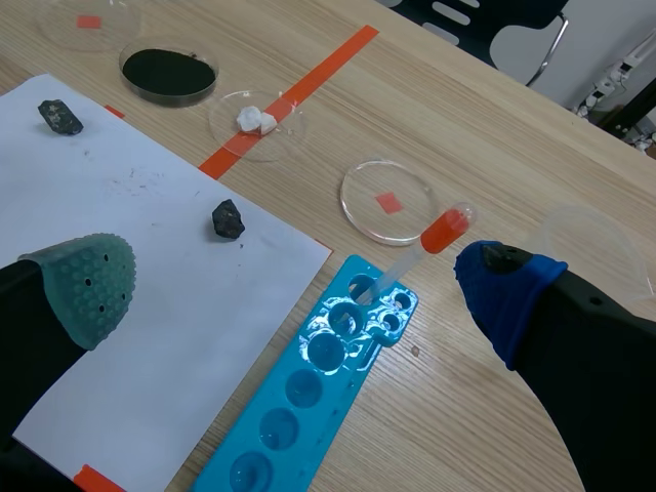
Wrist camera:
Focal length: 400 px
As for the blue tube rack at [309, 384] and pixel [597, 449], the farther away is the blue tube rack at [309, 384].
The estimated distance from pixel [414, 169] to the blue tube rack at [309, 384] is 254 mm.
From the look of it, pixel [342, 429] is 261 mm from the camera.
